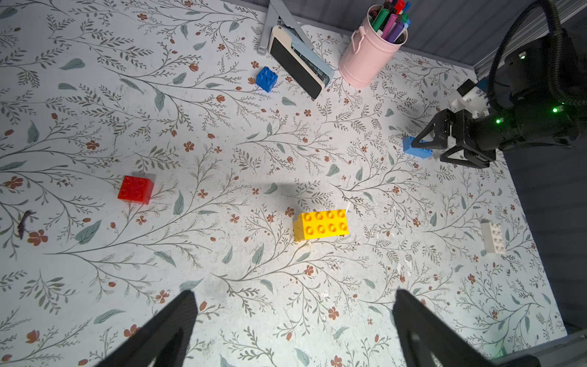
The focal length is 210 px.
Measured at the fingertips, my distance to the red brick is 28.9cm.
